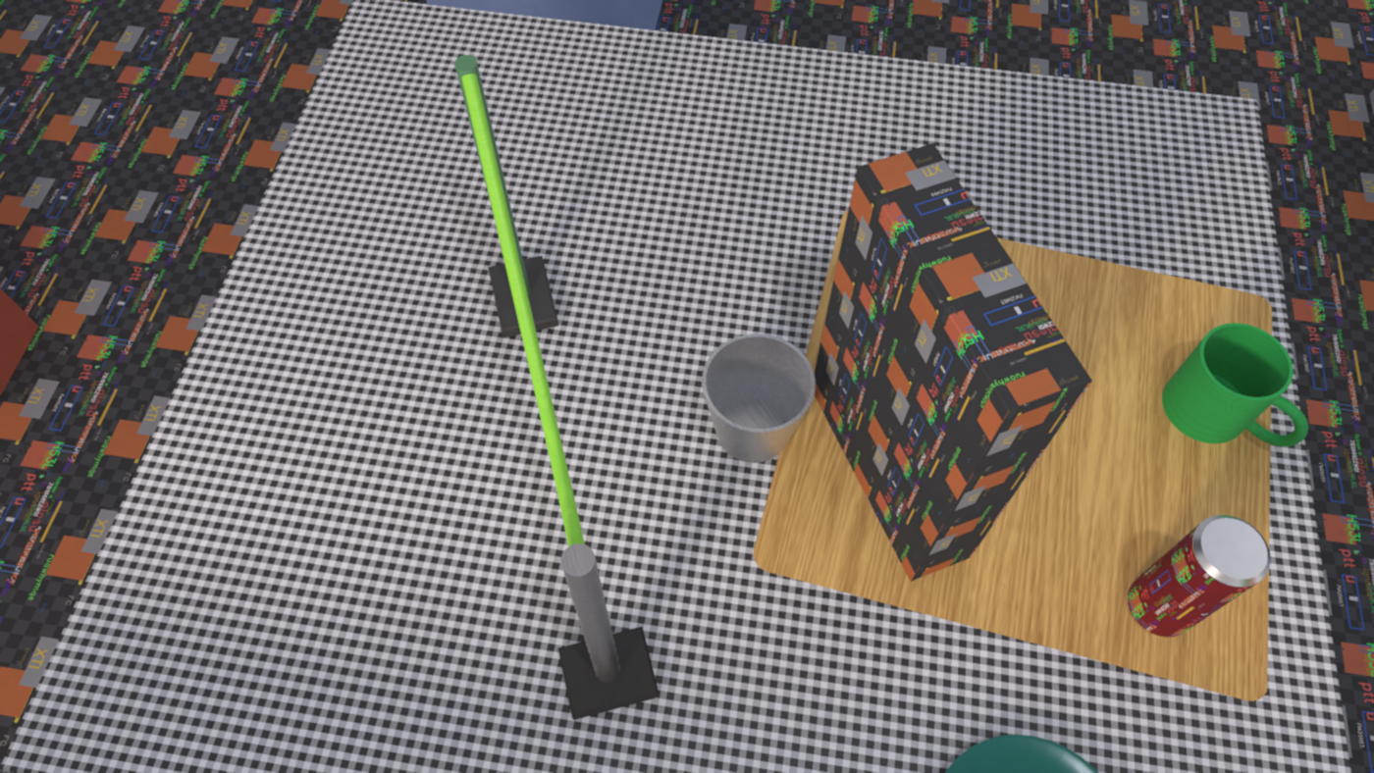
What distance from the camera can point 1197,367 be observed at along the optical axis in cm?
87.0

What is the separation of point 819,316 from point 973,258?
1.119 feet

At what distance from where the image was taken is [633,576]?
857 mm

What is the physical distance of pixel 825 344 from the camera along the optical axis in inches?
33.89

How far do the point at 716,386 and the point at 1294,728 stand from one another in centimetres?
51.9

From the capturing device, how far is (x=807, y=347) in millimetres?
964

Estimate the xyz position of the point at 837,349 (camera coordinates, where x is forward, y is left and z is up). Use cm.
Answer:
(83.7, -12.1, 3.0)

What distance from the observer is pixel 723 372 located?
2.908 ft

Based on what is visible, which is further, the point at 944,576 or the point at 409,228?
the point at 409,228

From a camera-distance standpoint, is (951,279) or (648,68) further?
(648,68)

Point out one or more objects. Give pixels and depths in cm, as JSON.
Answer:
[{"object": "box", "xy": [936, 362], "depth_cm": 66.3}, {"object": "cup", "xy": [757, 394], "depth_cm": 92.8}]

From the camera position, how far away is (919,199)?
0.67 meters

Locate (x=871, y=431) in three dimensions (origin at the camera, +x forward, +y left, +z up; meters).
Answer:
(0.825, -0.146, -0.035)

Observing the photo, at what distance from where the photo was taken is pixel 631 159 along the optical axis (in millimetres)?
1075

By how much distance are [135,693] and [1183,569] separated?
79.5 cm

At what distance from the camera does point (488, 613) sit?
2.763 feet

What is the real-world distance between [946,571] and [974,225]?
1.070 ft

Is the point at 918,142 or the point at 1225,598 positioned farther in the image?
the point at 918,142
